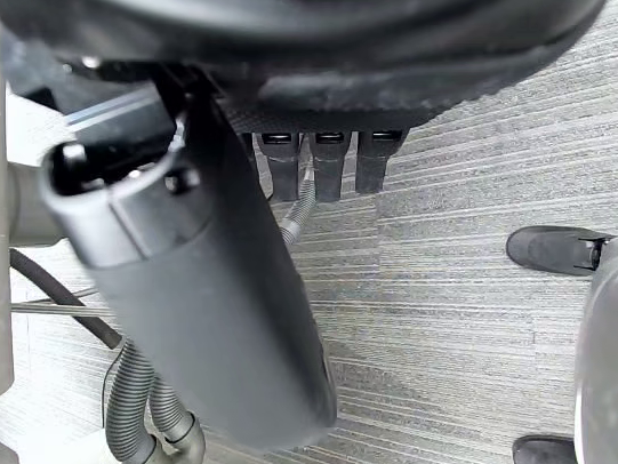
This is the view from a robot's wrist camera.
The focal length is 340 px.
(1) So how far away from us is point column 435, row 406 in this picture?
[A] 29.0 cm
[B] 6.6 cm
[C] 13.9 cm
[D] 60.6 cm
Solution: D
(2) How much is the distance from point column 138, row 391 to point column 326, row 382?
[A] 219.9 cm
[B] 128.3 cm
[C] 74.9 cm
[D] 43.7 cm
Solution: D
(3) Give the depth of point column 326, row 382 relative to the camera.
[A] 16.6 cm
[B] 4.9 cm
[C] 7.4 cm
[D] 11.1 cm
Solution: C
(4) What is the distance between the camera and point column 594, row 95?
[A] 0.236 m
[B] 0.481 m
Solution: B
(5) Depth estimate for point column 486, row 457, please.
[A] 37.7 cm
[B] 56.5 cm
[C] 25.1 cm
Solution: B
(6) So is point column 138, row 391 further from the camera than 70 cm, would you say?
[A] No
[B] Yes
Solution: A
